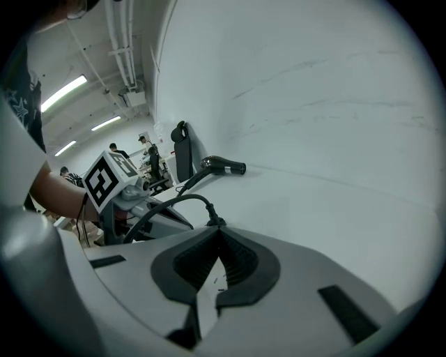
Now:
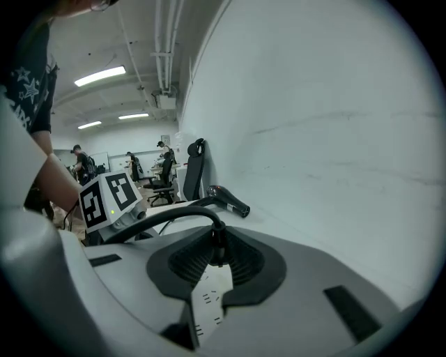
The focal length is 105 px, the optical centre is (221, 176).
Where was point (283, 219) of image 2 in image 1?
[277, 167]
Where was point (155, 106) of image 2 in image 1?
[125, 106]
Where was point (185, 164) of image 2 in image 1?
[173, 153]
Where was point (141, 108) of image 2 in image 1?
[111, 113]
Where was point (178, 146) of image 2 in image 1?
[160, 136]
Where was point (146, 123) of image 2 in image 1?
[120, 126]
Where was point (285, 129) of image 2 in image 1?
[260, 87]
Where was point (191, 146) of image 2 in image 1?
[174, 132]
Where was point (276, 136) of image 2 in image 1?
[253, 95]
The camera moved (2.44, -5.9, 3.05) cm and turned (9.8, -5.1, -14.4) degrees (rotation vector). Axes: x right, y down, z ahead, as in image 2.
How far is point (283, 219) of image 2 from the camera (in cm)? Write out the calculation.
Match in image 1: (277, 167)
Lens distortion: too large to triangulate
Depth by eye ≈ 30.9 cm
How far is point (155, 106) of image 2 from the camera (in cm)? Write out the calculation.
Match in image 1: (125, 106)
Lens distortion: too large to triangulate
Depth by eye ≈ 308.1 cm
